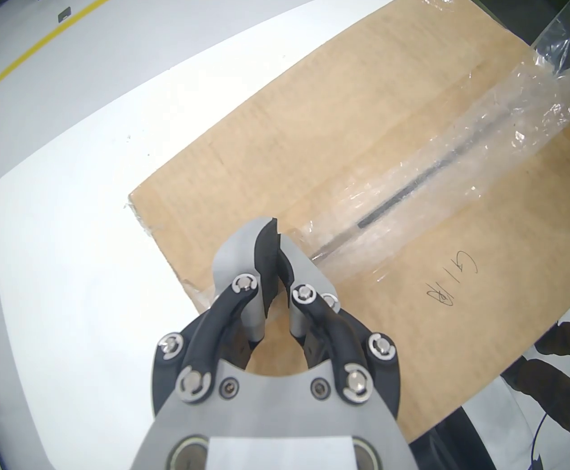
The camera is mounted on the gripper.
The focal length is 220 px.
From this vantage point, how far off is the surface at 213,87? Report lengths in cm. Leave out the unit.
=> 34.3
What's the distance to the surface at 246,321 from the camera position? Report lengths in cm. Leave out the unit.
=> 8.6
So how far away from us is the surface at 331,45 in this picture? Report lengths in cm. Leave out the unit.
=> 15.2
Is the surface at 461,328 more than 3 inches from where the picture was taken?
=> yes
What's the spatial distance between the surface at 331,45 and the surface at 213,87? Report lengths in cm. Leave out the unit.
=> 26.6
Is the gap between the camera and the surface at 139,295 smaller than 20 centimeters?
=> no
